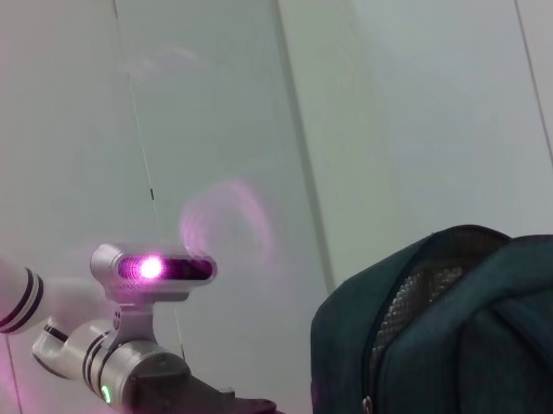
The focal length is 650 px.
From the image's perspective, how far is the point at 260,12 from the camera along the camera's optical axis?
4.777ft

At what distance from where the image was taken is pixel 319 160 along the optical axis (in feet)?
4.40

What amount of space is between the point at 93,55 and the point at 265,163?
44.2 centimetres

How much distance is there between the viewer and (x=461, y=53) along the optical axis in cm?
81.6

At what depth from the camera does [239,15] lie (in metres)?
1.46

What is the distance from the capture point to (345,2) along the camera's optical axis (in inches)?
42.98

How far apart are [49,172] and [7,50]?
280mm

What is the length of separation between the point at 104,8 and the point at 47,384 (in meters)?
0.81

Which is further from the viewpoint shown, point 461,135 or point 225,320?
point 225,320

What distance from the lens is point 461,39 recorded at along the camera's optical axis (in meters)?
0.81

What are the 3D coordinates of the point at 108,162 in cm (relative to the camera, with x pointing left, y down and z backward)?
(36.0, -9.5, -140.5)

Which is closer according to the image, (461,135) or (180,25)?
(461,135)

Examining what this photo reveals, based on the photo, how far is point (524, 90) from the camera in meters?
0.72

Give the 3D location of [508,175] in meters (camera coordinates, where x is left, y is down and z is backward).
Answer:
(-0.273, -0.037, -0.779)

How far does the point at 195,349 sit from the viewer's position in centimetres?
139.6

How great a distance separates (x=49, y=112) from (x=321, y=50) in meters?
0.60

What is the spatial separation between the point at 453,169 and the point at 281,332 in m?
0.66

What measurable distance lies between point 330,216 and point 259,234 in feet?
0.57

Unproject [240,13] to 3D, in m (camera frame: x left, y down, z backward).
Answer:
(0.079, -0.432, -1.456)

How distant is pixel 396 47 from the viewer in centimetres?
96.3
